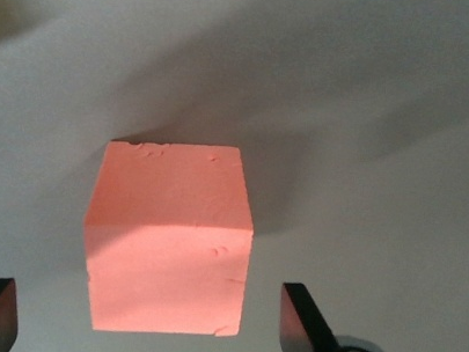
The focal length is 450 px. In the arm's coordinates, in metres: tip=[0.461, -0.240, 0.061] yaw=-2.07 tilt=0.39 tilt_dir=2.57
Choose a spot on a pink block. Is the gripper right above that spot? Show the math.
Pink block: at (167, 224)
Where the gripper would land: (151, 282)
Error right in the picture ≈ 0.006 m
Error up in the picture ≈ 0.028 m
Picture right, in the arm's axes = (cos(yaw), sin(yaw)) = (cos(-2.07), sin(-2.07)) = (-0.479, -0.878)
Picture up, in the arm's axes = (-sin(yaw), cos(yaw)) = (0.878, -0.479)
Move = error right * picture right + error up * picture up = 0.006 * (-0.479, -0.878) + 0.028 * (0.878, -0.479) = (0.022, -0.019) m
New position = tip + move = (0.461, -0.240) + (0.022, -0.019) = (0.483, -0.259) m
Distance to move = sqrt(0.022^2 + (-0.019)^2) = 0.029 m
Lined up (within 0.02 m)? 0.029 >= 0.02, so no
